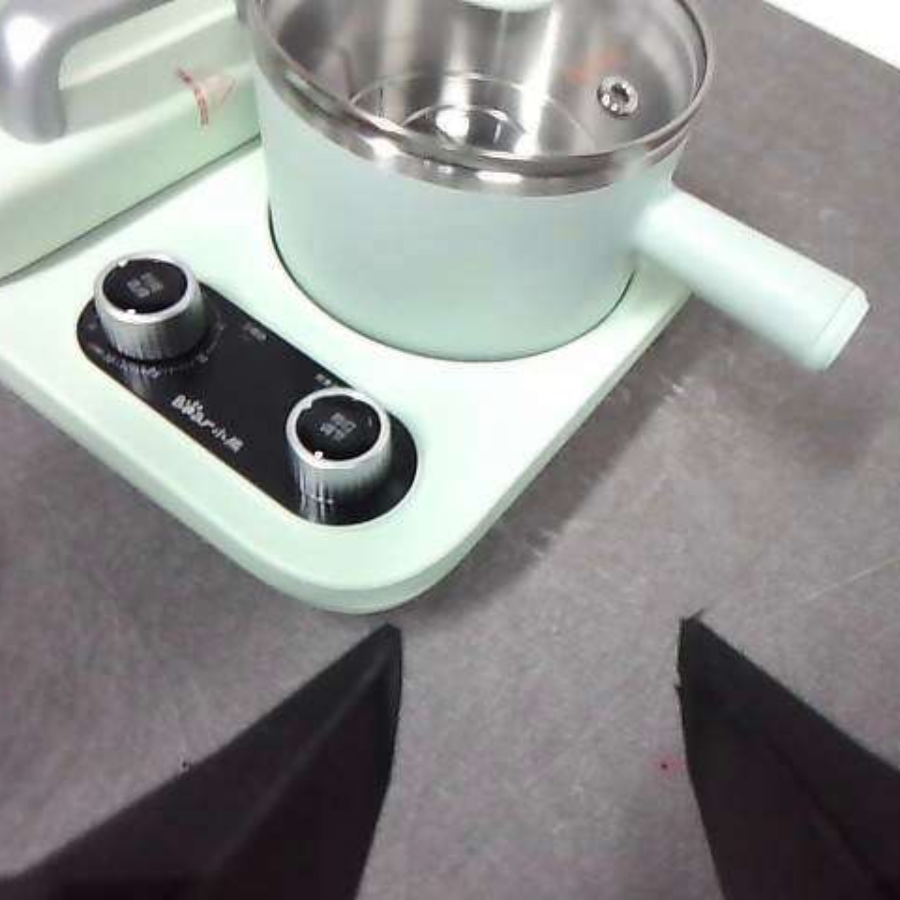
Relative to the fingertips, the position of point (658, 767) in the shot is lower.
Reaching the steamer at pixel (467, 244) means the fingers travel 2 centimeters to the left, 3 centimeters up and 17 centimeters forward.
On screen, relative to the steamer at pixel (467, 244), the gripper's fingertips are lower.
